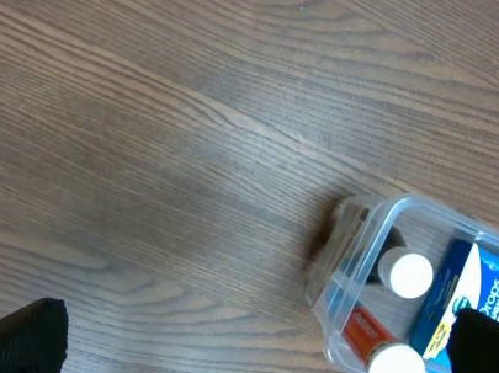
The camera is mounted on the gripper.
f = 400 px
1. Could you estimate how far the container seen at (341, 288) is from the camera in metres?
0.293 metres
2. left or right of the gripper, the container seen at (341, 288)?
right
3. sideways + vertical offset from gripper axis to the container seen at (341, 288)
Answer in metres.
right 0.063 metres, then down 0.127 metres
